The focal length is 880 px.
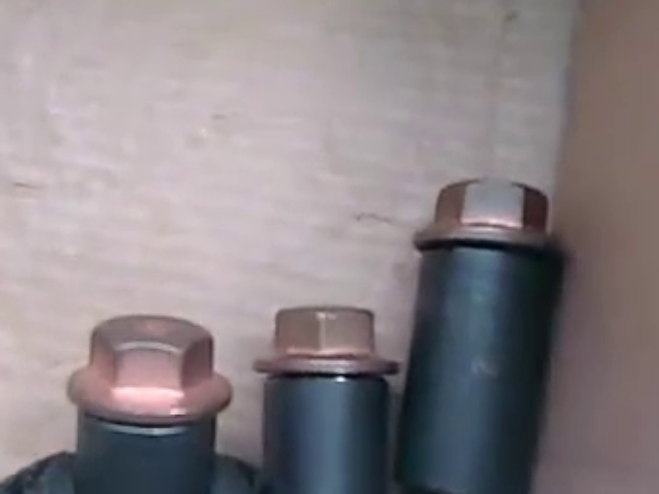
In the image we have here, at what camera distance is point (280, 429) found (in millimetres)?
122

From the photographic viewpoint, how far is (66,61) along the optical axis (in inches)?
5.95

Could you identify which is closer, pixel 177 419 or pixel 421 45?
pixel 177 419

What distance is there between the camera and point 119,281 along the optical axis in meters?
0.144

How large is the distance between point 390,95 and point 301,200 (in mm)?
22

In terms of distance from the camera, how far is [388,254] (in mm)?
143

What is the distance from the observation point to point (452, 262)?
5.00 inches

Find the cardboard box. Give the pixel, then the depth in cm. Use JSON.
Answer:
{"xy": [2, 126], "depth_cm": 14.9}

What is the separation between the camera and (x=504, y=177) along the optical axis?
0.475 ft

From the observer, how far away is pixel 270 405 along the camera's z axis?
0.125m

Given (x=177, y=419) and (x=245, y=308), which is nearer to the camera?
(x=177, y=419)

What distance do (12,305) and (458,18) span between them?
8.7 centimetres

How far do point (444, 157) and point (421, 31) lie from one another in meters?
0.021

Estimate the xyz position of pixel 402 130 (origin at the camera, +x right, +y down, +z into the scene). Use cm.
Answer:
(1.2, -1.9, 14.7)

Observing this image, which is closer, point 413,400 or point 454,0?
point 413,400

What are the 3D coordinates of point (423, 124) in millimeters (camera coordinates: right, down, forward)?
(15, -20, 147)

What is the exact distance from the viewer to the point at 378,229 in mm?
144

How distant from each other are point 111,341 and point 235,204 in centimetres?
4.4
